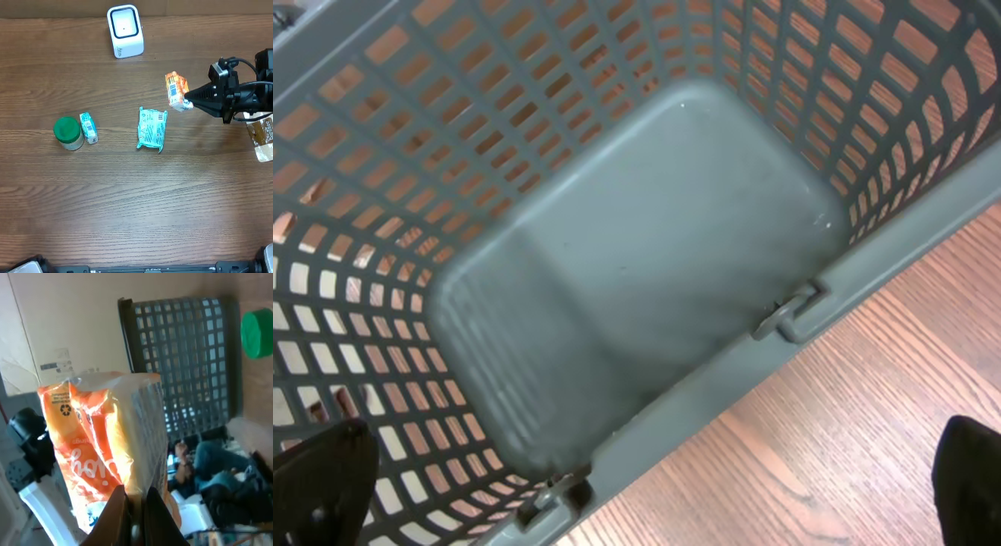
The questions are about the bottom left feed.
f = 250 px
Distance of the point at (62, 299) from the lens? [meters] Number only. 0.946
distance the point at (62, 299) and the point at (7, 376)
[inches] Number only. 16.7
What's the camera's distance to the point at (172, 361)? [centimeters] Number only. 59.3
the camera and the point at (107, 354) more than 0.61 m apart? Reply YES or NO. YES
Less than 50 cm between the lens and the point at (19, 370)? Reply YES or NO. NO
